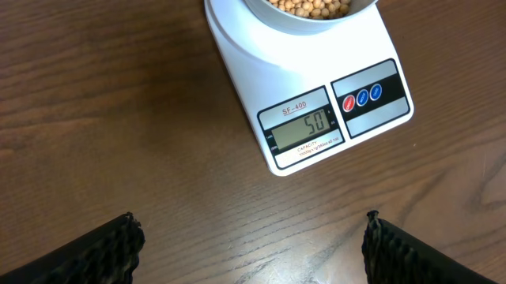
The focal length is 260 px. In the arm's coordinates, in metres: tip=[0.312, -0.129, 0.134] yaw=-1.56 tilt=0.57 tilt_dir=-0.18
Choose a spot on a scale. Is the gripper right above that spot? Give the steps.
Scale: pixel (320, 84)
Spot straight below the gripper: (235, 194)
Gap right in the image ≈ 0.073 m
Gap up in the image ≈ 0.099 m
Image right, in the arm's axes = (cos(yaw), sin(yaw)) = (cos(-1.56), sin(-1.56)) = (0.011, -1.000)
Image up, in the arm's axes = (-sin(yaw), cos(yaw)) = (1.000, 0.011)
Move = gap right · image right + gap up · image up = 0.073 · (0.011, -1.000) + 0.099 · (1.000, 0.011) = (0.100, -0.072) m
New position = tip + move = (0.312, -0.129) + (0.100, -0.072) = (0.412, -0.201) m
Length of the move = √(0.100² + (-0.072)²) = 0.123 m
Lined up (within 0.02 m)? 0.123 ≥ 0.02, so no
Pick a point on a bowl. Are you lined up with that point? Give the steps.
Bowl: pixel (294, 24)
Spot straight below the gripper: (235, 194)
Gap right in the image ≈ 0.035 m
Gap up in the image ≈ 0.121 m
Image right, in the arm's axes = (cos(yaw), sin(yaw)) = (cos(-1.56), sin(-1.56)) = (0.011, -1.000)
Image up, in the arm's axes = (-sin(yaw), cos(yaw)) = (1.000, 0.011)
Move = gap right · image right + gap up · image up = 0.035 · (0.011, -1.000) + 0.121 · (1.000, 0.011) = (0.121, -0.034) m
New position = tip + move = (0.312, -0.129) + (0.121, -0.034) = (0.433, -0.163) m
Length of the move = √(0.121² + (-0.034)²) = 0.126 m
Lined up (within 0.02 m)? 0.126 ≥ 0.02, so no
